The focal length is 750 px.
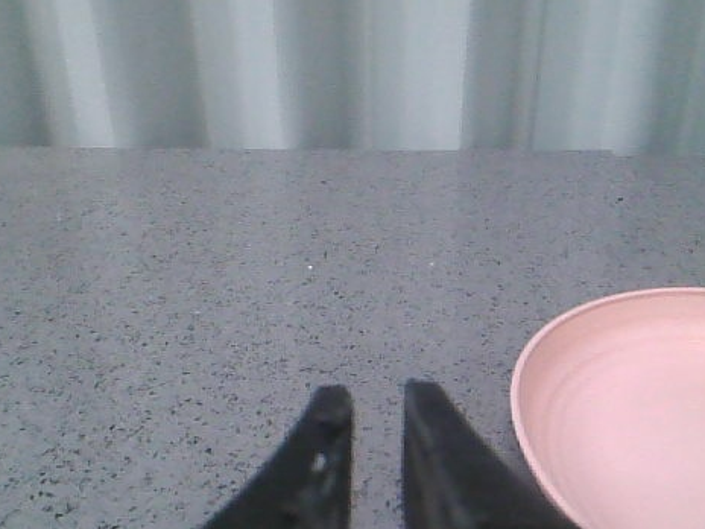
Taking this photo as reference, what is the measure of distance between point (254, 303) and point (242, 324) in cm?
2.3

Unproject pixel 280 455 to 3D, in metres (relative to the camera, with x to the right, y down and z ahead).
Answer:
(-0.009, 0.023, 0.091)

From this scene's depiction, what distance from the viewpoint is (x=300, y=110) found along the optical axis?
0.659 metres

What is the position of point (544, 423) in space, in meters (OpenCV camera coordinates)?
(0.082, 0.068, 0.319)

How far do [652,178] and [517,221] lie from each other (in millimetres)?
153

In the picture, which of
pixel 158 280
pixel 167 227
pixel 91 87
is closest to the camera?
pixel 158 280

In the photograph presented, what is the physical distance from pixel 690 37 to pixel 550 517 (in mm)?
616

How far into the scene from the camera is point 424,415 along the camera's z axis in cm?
10.4

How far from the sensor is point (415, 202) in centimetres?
56.0

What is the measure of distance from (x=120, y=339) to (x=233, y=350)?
0.060 meters

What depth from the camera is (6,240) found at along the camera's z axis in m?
0.503

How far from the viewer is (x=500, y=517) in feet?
0.259

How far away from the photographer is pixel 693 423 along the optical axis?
32.7cm

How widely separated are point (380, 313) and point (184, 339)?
0.107 metres

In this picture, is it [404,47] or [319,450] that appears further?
[404,47]

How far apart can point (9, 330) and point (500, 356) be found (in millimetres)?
258

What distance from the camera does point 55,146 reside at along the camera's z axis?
2.198 ft

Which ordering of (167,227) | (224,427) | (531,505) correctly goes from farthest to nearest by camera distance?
(167,227) → (224,427) → (531,505)

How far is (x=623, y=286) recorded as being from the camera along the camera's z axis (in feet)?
1.463

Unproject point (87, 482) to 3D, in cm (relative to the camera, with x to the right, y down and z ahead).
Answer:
(-10.5, 8.7, 30.4)

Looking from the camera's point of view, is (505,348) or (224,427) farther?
(505,348)

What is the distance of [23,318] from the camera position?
41.6 cm

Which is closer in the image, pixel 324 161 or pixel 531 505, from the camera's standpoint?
pixel 531 505
